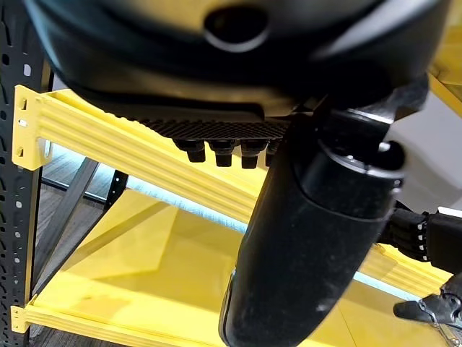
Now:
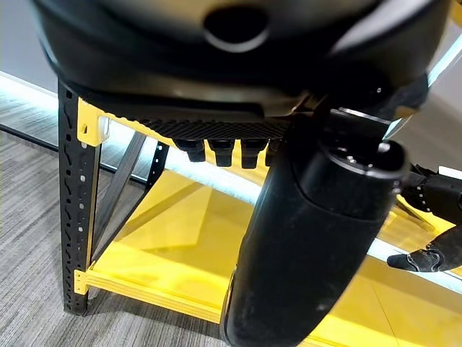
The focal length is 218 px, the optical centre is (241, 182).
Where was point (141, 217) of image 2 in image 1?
[94, 242]
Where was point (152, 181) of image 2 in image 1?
[112, 201]
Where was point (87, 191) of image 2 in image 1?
[24, 219]
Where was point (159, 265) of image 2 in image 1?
[112, 296]
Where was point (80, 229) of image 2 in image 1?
[16, 260]
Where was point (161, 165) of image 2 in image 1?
[122, 184]
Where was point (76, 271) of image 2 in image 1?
[13, 307]
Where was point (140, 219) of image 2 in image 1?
[93, 244]
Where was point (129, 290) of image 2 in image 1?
[76, 326]
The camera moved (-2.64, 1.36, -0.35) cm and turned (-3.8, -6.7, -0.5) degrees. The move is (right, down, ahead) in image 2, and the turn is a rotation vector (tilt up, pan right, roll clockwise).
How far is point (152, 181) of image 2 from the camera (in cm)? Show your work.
Same point in image 1: (112, 201)
Lens distortion: small
With the camera's turn undone = (112, 201) rotated by (3.8, 6.7, 0.5) degrees = (145, 185)
Disparity in x = 145 - 152 = -7 px, too small to triangulate
Depth ~ 87.8 cm
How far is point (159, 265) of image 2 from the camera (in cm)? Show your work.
Same point in image 1: (112, 296)
Lens distortion: small
With the camera's turn undone = (112, 296) rotated by (3.8, 6.7, 0.5) degrees = (147, 271)
Disparity in x = 147 - 159 = -12 px
Pixels from centre = 147 - 241 = -94 px
Depth = (focal length * move right - pixels from centre * move ahead) / disparity = (218 * (-2.64) - (-94) * (-0.35)) / (-12) = (-575.52 - 32.9) / (-12) = -608.42 / (-12) = 50.7 cm
